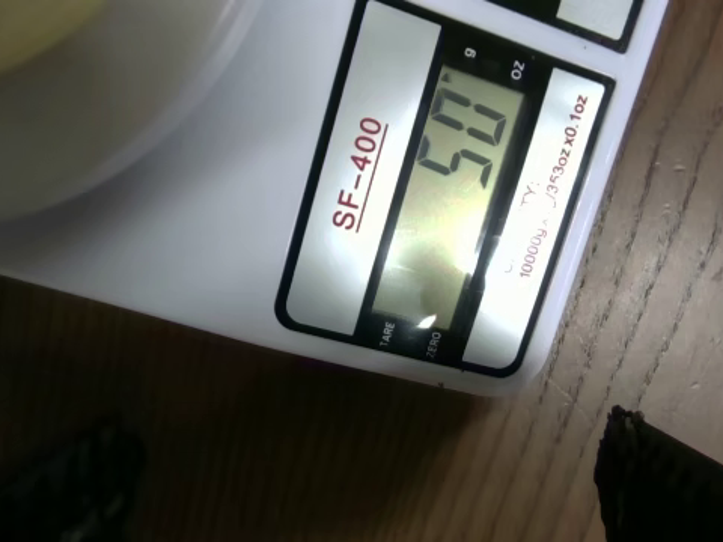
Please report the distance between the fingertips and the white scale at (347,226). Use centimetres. approx. 4.3 cm
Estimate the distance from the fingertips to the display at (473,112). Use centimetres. approx. 7.0 cm
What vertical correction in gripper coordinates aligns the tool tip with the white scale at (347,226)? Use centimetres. up: 3.7 cm
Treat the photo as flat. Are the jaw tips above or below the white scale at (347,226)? below
